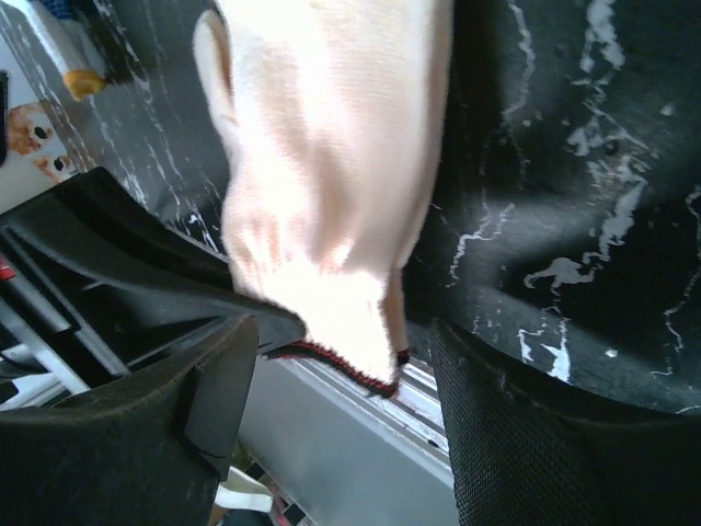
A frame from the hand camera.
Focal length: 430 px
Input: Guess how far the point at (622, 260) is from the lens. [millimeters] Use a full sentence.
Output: The point at (622, 260) has a depth from the camera of 115 mm.
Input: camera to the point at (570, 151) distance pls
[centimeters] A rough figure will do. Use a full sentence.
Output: The range from the camera to the point at (570, 151) is 11 cm.
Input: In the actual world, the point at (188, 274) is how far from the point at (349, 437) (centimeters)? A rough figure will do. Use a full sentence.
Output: In the real scene, the point at (188, 274) and the point at (349, 437) are separated by 21 cm, point to point.
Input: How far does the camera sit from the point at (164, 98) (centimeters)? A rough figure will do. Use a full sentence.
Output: The point at (164, 98) sits 27 cm from the camera.
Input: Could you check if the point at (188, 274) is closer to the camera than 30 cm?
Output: Yep.
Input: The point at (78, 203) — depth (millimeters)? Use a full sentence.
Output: The point at (78, 203) has a depth from the camera of 187 mm.
